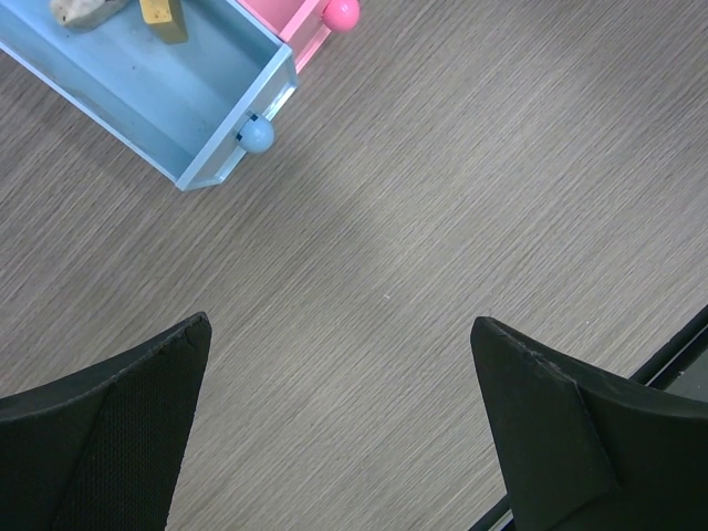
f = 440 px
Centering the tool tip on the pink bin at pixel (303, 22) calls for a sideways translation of 0.017 m left.
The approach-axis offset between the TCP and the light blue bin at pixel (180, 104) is 0.142 m.
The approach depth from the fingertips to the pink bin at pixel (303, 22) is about 0.110 m.
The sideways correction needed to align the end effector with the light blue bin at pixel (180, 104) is 0.092 m left.
